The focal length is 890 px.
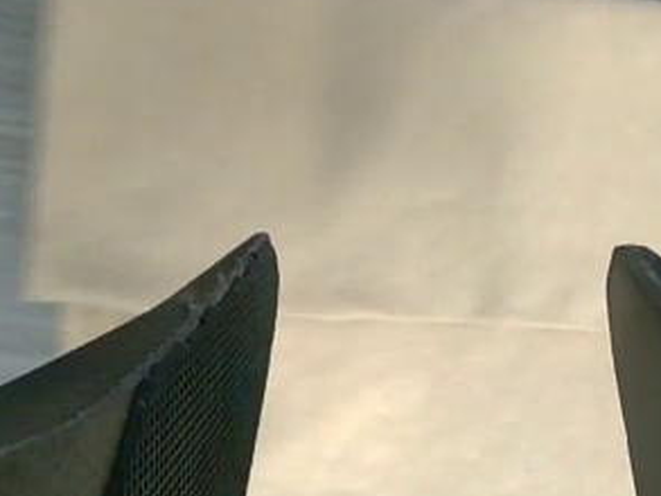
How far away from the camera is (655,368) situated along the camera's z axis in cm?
11.4

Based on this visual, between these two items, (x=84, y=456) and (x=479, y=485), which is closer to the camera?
(x=84, y=456)

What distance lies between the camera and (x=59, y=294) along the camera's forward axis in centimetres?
22.1

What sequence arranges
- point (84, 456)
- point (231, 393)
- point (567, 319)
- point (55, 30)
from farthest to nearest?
point (567, 319) > point (55, 30) > point (231, 393) > point (84, 456)

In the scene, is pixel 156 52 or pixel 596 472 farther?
pixel 596 472

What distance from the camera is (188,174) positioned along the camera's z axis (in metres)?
0.214

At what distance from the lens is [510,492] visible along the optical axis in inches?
9.79

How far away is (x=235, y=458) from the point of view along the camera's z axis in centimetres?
12.8

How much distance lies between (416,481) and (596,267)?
0.247ft

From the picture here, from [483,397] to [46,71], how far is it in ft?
0.443

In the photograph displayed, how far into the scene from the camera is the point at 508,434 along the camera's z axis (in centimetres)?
24.3

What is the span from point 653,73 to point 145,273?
5.32 inches

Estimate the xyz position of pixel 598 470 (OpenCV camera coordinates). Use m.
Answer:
(0.076, 0.063, 0.249)

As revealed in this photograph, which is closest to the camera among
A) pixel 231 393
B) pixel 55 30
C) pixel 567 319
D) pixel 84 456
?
pixel 84 456

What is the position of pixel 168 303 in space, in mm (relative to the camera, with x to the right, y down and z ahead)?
(-21, 7, 121)

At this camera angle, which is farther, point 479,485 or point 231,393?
point 479,485

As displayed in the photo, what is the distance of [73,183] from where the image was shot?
0.698ft

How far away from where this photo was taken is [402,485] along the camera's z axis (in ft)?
0.803

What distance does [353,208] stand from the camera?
0.220 meters

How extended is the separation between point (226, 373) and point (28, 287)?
4.43 inches

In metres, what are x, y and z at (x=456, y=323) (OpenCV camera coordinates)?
(0.033, 0.020, 0.232)

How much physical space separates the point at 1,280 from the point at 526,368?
13.1cm

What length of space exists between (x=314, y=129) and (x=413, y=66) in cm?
2.8
